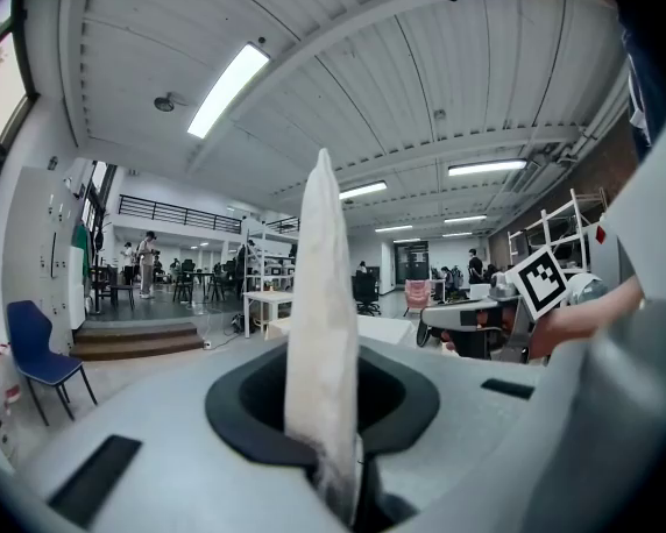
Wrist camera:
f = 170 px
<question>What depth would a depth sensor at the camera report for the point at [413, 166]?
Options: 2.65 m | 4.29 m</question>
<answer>2.65 m</answer>
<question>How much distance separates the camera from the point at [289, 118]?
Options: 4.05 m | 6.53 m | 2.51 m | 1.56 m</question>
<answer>1.56 m</answer>
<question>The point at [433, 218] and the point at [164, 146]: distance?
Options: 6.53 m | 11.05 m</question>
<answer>6.53 m</answer>
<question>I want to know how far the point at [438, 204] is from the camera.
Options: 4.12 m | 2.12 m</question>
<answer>4.12 m</answer>
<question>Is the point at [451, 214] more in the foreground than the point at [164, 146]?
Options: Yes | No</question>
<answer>No</answer>
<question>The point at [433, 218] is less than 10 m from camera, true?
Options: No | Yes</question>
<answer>Yes</answer>
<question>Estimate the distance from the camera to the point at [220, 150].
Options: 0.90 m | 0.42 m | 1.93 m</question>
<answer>1.93 m</answer>
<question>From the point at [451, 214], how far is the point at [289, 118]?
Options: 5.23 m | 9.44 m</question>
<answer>5.23 m</answer>
